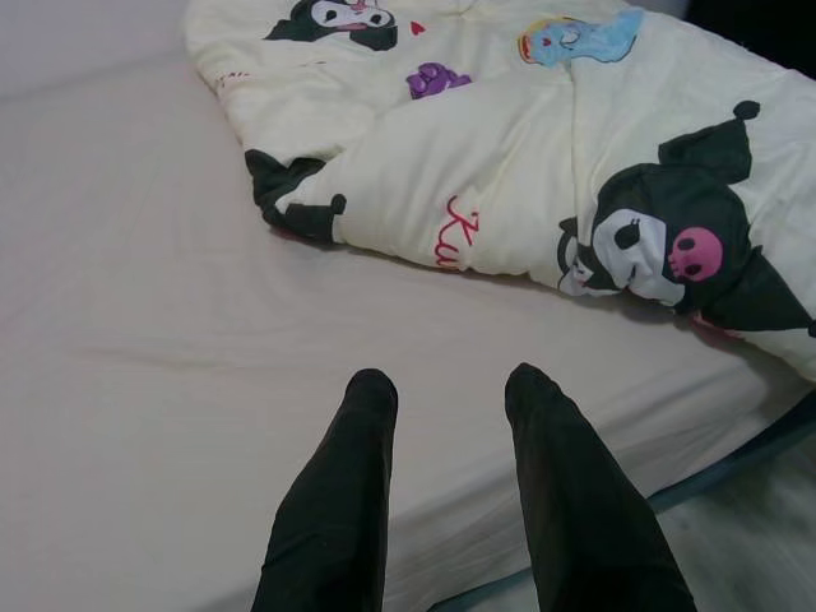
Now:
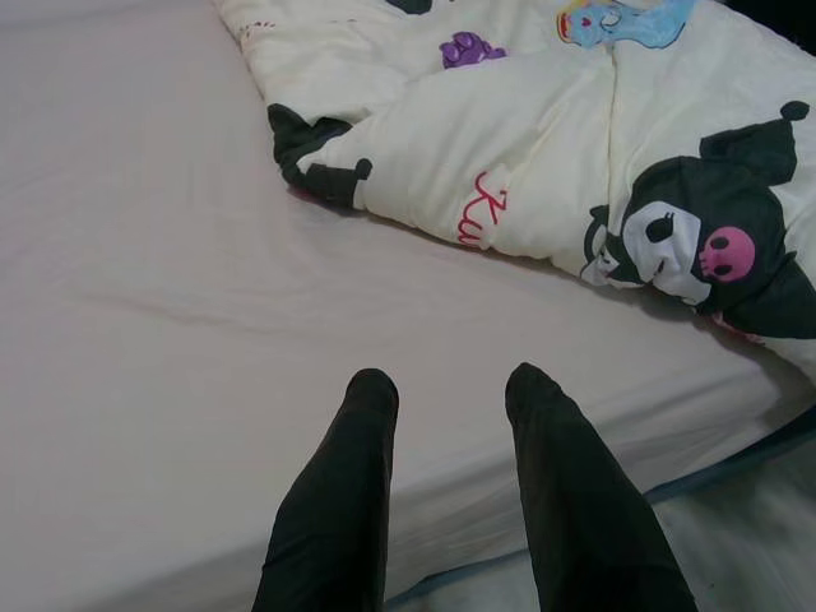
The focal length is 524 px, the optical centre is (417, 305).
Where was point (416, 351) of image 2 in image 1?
[404, 376]
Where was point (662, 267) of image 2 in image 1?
[634, 272]
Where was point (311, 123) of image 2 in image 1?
[287, 164]
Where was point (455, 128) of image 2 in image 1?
[423, 156]
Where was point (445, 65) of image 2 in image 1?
[413, 96]
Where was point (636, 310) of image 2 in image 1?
[617, 316]
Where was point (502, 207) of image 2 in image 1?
[475, 228]
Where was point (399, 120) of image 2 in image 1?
[369, 154]
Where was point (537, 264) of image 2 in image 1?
[516, 280]
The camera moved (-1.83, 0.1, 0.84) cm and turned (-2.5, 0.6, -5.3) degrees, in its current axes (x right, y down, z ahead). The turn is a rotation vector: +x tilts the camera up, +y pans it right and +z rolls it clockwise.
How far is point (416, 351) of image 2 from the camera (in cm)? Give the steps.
In image 1: (404, 376)
Lens distortion: small
With the camera's turn undone = (404, 376) rotated by (2.5, -0.6, 5.3) degrees = (393, 351)
Parallax in x = 393 - 416 = -23 px
Pixels from centre = 393 - 417 = -24 px
Depth = (focal length * move right - pixels from centre * move ahead) / parallax = (524 * (-1.83) - (-24) * 0.84) / (-23) = (-958.92 - (-20.16)) / (-23) = -938.76 / (-23) = 40.8 cm
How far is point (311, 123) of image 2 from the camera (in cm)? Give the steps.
In image 1: (287, 164)
Lens distortion: small
With the camera's turn undone = (287, 164) rotated by (2.5, -0.6, 5.3) degrees = (294, 127)
Parallax in x = 294 - 311 = -17 px
Pixels from centre = 294 - 417 = -123 px
Depth = (focal length * move right - pixels from centre * move ahead) / parallax = (524 * (-1.83) - (-123) * 0.84) / (-17) = (-958.92 - (-103.32)) / (-17) = -855.6 / (-17) = 50.3 cm
